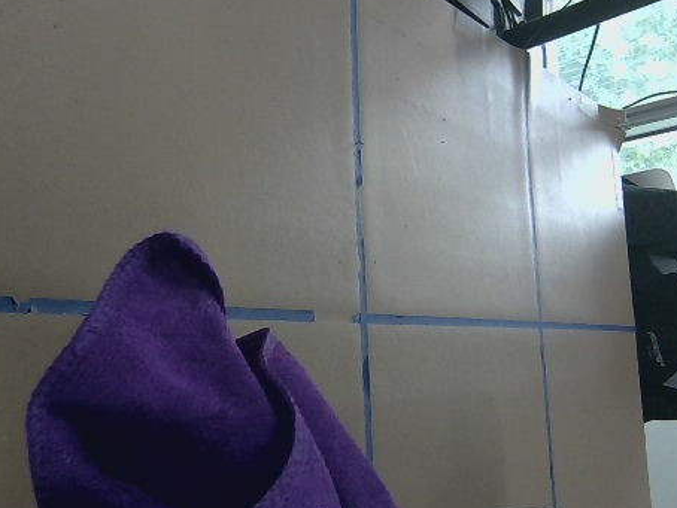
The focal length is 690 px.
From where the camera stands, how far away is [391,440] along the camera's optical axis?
680 mm

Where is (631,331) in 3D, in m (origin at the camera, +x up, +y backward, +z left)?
(-0.139, -1.272, -0.521)

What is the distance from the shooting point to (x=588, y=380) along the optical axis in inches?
42.84

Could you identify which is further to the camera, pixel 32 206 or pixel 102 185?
pixel 102 185

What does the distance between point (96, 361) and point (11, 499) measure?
0.261m

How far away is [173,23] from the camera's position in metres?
0.531

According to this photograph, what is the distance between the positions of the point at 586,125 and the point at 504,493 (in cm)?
67.7

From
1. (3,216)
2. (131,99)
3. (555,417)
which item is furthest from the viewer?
(555,417)

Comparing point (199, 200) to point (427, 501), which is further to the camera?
point (427, 501)

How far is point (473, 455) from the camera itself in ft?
2.613

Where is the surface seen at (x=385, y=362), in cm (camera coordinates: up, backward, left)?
(-10.8, -68.9, -4.6)

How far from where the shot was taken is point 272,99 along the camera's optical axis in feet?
1.992

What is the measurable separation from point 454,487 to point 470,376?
12.8cm

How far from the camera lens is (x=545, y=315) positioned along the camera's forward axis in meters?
0.996

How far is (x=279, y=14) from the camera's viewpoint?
0.631 metres

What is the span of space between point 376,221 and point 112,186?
1.005 ft

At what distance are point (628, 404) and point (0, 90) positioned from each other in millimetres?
1125

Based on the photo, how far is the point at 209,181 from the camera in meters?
0.539

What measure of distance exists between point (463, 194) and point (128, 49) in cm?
47.5

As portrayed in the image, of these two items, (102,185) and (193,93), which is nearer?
(102,185)

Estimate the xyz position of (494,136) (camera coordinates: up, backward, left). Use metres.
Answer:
(0.156, -0.940, -0.206)

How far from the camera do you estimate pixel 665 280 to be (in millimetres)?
1513

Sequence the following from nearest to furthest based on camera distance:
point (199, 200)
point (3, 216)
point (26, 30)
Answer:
point (3, 216)
point (26, 30)
point (199, 200)
